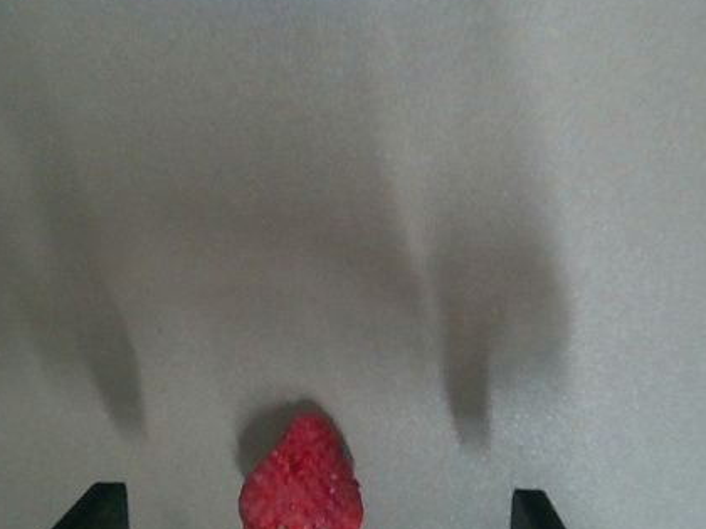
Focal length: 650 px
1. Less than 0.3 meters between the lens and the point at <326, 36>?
yes
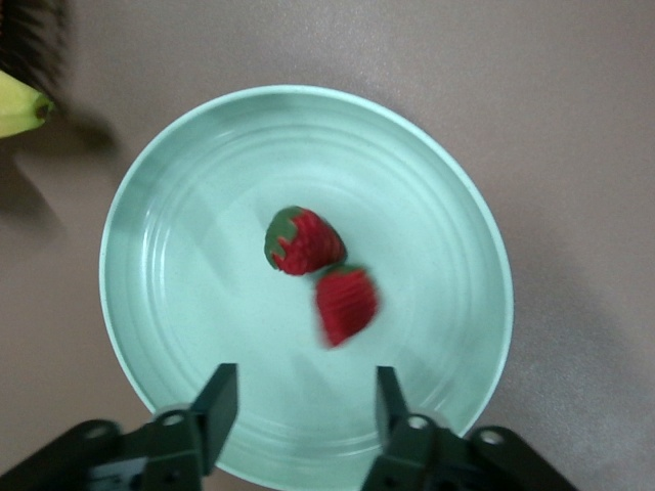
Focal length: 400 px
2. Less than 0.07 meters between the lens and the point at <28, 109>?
no
